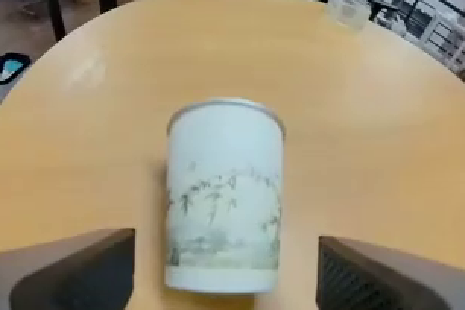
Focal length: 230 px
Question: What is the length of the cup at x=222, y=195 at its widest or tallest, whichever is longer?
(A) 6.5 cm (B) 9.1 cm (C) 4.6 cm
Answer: (B) 9.1 cm

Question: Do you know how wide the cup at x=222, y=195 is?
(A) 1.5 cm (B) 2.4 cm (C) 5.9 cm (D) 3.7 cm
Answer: (C) 5.9 cm

